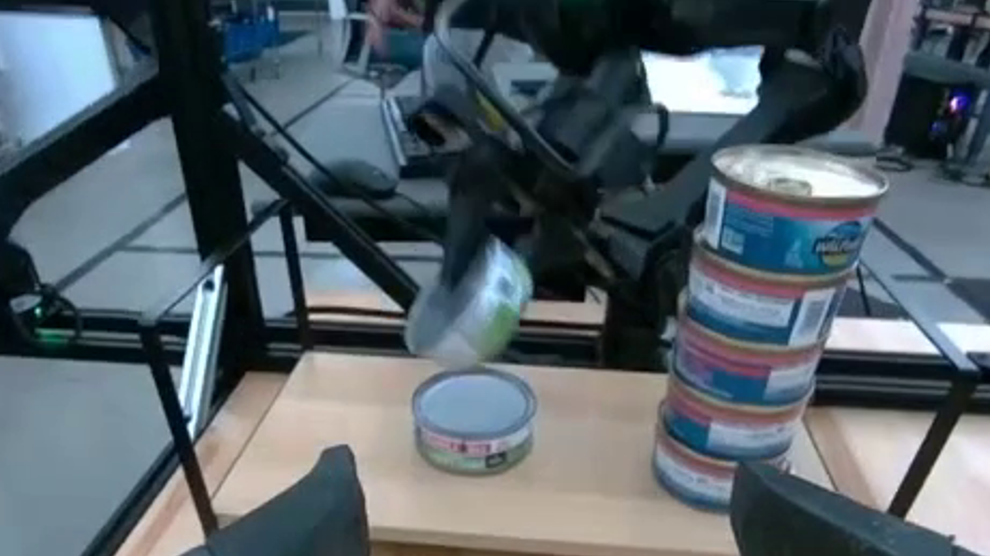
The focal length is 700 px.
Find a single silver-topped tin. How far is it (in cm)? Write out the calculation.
Pixel: (475, 423)
Edges: (413, 421), (535, 421)
Size in pixels = 535 - 413 = 122 px
Actual size ≈ 8.0 cm
Depth = focal length × actual size / size in pixels = 700 × 8.0 / 122 = 45.9 cm
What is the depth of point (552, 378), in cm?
57.4
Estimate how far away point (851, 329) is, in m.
0.73
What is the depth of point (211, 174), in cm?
55.7
